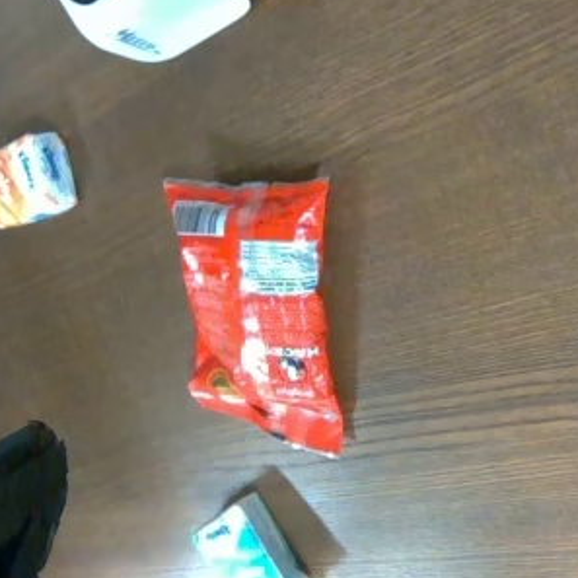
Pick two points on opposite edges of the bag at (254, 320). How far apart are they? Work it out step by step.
True size ~ 15.1 cm
Edge pixels: (247, 185), (261, 428)
Size in pixels = sqrt((261 - 247)**2 + (428 - 185)**2) = 243 px
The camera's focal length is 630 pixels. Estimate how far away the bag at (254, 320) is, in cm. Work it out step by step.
Distance from the camera = focal length * true size / size in pixels = 630 * 15.1 / 243 = 39.1 cm
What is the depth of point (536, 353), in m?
0.328
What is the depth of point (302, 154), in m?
0.373
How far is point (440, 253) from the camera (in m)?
0.343
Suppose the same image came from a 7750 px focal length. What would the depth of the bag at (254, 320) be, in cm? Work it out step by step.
Distance from the camera = focal length * true size / size in pixels = 7750 * 15.1 / 243 = 481.6 cm
